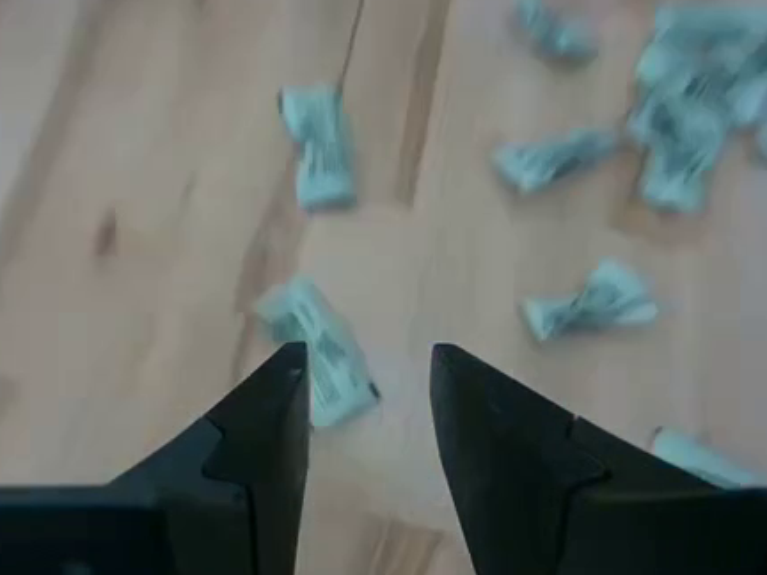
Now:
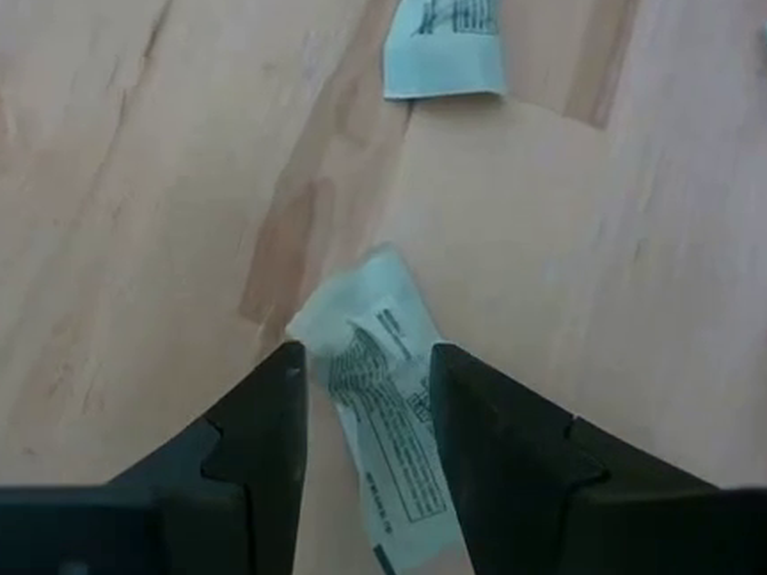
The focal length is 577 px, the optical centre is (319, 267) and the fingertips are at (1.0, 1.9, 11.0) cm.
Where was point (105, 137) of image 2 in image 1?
[167, 237]
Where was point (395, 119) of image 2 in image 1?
[303, 218]
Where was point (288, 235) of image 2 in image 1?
[254, 275]
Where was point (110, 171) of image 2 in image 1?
[170, 252]
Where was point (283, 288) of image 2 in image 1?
[252, 300]
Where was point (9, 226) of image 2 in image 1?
[124, 282]
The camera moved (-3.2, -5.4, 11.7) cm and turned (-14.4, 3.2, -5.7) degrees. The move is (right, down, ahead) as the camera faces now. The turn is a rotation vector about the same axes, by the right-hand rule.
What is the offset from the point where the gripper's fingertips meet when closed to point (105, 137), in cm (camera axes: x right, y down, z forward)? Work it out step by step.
Match in image 1: (167, 237)
Lens distortion: small
Without the rotation = (167, 237) rotated by (14.4, -3.2, 5.7) degrees = (135, 67)
Disparity in y = 67 - 137 = -70 px
Pixels from centre = 67 - 267 = -200 px
Depth = (focal length × move down - pixels from centre × move ahead) / disparity = (577 × (-5.4) - (-200) × 11.7) / (-70) = (-3115.8 - (-2340)) / (-70) = -775.8 / (-70) = 11.1 cm
Right of the camera = (x - centre x) × depth / focal length = (105 - 319) × 11.1 / 577 = -4.1 cm
Down from the camera = (y - centre y) × depth / focal length = (137 - 267) × 11.1 / 577 = -2.5 cm
Offset = (right, down, depth) - fingertips = (-4.1, -2.5, 11.1) - (1.0, 1.9, 11.0) = (-5.1, -4.4, 0.1) cm
If I closed now, would that point be between the fingertips? no
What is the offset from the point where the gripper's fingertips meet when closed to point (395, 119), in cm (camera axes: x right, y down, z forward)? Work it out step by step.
Match in image 1: (303, 218)
Lens distortion: small
Without the rotation = (303, 218) rotated by (14.4, -3.2, 5.7) degrees = (282, 62)
Disparity in x = 282 - 395 = -113 px
Pixels from centre = 282 - 319 = -37 px
Depth = (focal length × move right - pixels from centre × move ahead) / disparity = (577 × (-3.2) - (-37) × 11.7) / (-113) = (-1846.4 - (-432.9)) / (-113) = -1413.5 / (-113) = 12.5 cm
Right of the camera = (x - centre x) × depth / focal length = (395 - 319) × 12.5 / 577 = 1.6 cm
Down from the camera = (y - centre y) × depth / focal length = (119 - 267) × 12.5 / 577 = -3.2 cm
Offset = (right, down, depth) - fingertips = (1.6, -3.2, 12.5) - (1.0, 1.9, 11.0) = (0.6, -5.1, 1.5) cm
If I closed now, would that point be between the fingertips? no
